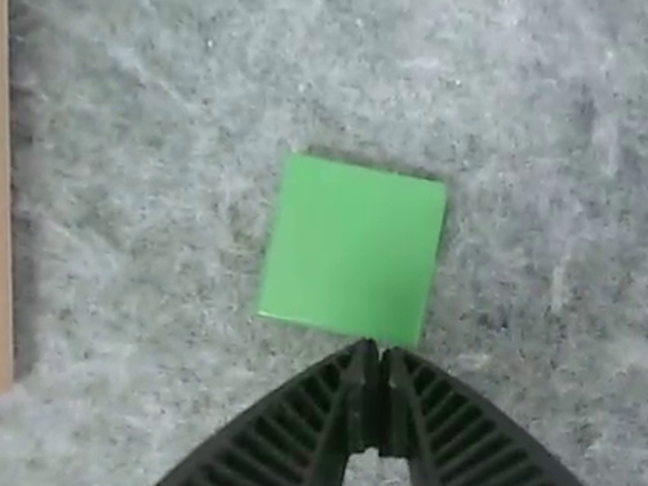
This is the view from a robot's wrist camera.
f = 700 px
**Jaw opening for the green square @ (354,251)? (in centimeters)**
3.6 centimeters.

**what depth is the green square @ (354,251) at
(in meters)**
0.150 meters.

